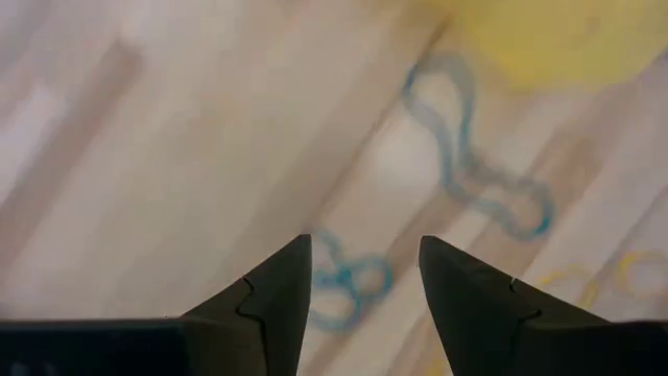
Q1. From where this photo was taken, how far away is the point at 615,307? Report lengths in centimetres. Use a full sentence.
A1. The camera is separated from the point at 615,307 by 23.5cm.

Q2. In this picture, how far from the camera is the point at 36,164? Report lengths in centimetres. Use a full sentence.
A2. From the viewpoint of this photo, the point at 36,164 is 21.0cm away.

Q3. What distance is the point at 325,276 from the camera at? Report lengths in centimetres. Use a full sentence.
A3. The point at 325,276 is at a depth of 22.4cm.

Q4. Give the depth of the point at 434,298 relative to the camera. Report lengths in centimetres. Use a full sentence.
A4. The point at 434,298 lies at roughly 9.4cm from the camera.

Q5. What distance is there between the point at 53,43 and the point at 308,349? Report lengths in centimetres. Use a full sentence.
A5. The vector from the point at 53,43 to the point at 308,349 has a length of 25.1cm.

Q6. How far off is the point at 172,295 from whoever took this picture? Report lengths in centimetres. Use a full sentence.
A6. The distance from the camera to the point at 172,295 comes out to 22.1cm.

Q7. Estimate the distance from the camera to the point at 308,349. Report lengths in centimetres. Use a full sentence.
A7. From the viewpoint of this photo, the point at 308,349 is 22.7cm away.

